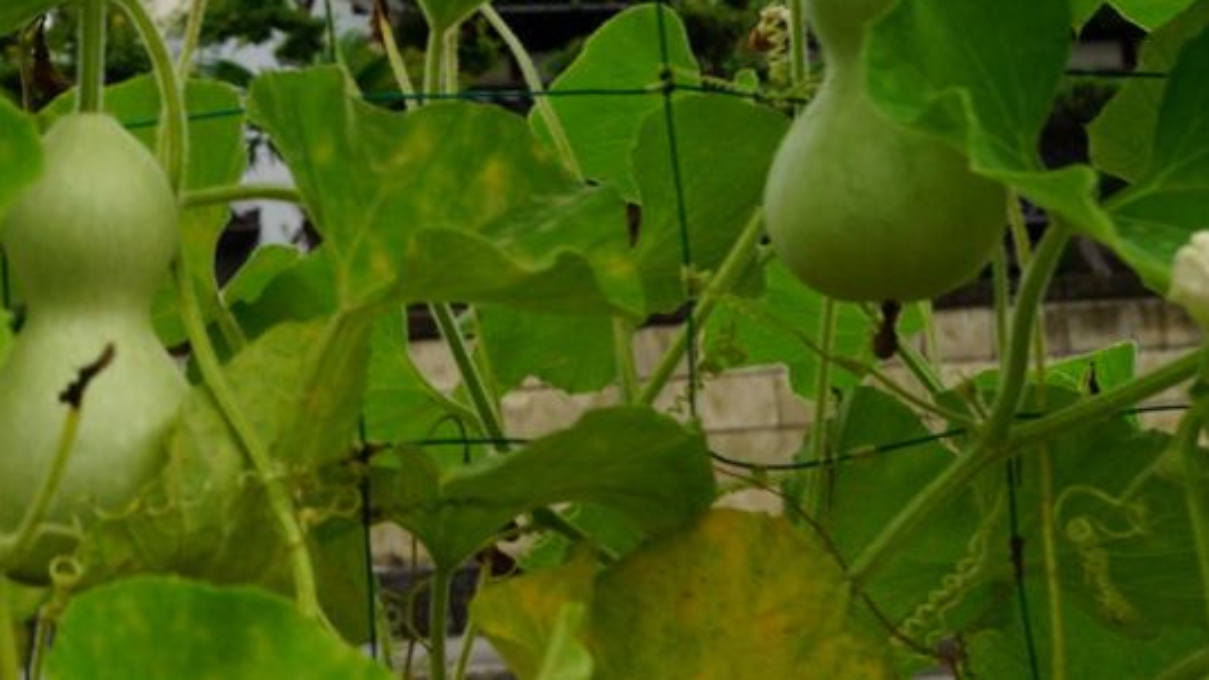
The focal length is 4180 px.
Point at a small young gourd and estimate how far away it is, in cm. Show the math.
Position in the image: (70, 328)
Endpoints: (39, 575), (108, 117)
Size in the image = sqrt((108 - 39)^2 + (575 - 117)^2) = 463 px
True size ≈ 14.5 cm
Distance from the camera = focal length * true size / size in the image = 4180 * 14.5 / 463 = 130.9 cm
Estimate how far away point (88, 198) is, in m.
1.316
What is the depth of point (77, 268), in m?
1.308
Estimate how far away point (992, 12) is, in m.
1.339
